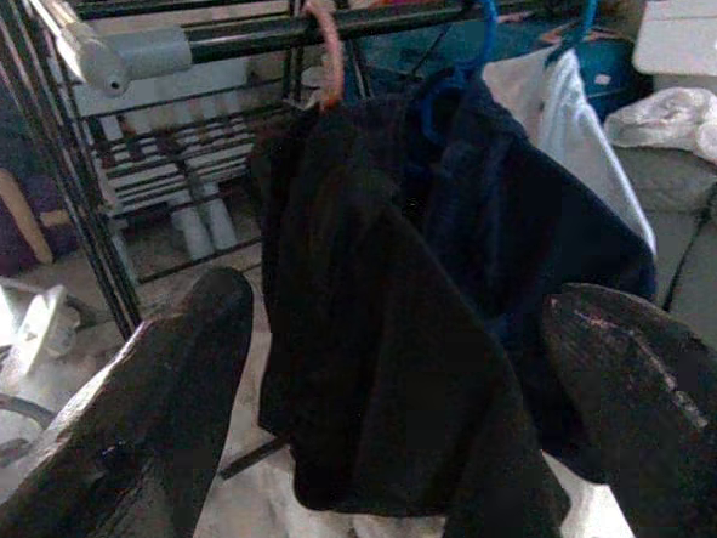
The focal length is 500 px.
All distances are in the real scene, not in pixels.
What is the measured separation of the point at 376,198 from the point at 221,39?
126mm

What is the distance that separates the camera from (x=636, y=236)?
333 millimetres

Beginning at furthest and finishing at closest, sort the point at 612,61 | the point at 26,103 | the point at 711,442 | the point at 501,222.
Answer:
the point at 612,61, the point at 26,103, the point at 501,222, the point at 711,442

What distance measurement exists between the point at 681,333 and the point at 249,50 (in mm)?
283

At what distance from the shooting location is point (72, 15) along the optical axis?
9.84 inches

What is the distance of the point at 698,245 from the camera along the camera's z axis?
0.76 m

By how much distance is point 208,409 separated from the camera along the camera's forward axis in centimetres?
7.5

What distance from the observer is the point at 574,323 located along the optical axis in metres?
0.09

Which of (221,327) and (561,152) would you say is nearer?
(221,327)

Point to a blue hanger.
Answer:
(489,29)

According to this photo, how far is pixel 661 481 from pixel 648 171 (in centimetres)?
84.4

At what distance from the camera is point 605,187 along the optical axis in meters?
0.42

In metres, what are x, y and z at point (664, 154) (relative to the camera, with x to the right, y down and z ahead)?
(0.487, -0.182, 0.772)

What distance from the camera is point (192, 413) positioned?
69 mm

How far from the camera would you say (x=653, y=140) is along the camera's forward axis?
2.566 feet

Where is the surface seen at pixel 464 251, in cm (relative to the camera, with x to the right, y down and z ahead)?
(8.4, -1.4, 39.3)

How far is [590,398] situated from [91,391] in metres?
0.08

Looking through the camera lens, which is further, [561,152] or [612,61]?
[612,61]

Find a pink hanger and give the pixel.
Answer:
(329, 49)
